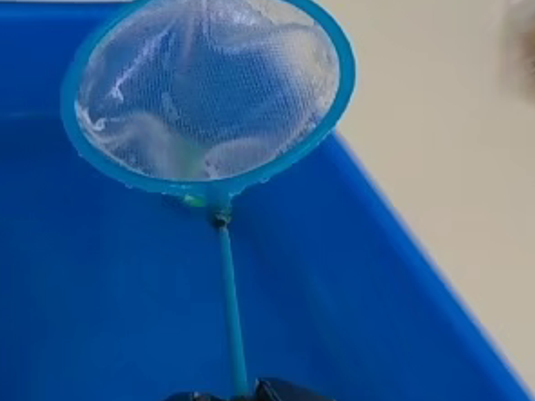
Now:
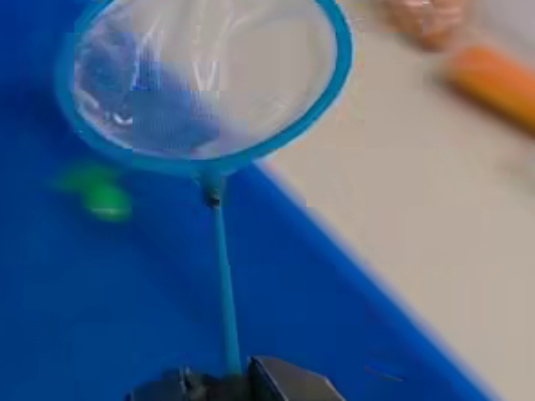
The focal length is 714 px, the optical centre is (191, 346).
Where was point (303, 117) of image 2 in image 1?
moved
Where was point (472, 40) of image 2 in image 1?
out of view
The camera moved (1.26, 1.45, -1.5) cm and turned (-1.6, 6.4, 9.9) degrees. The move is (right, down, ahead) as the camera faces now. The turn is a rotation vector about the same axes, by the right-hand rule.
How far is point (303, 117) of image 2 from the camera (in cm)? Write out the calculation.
In image 1: it moved, so can't triangulate
Estimated depth ≈ 17.7 cm
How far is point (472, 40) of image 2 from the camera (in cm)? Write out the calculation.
In image 1: out of view, so can't triangulate
Estimated depth ≈ 61.0 cm
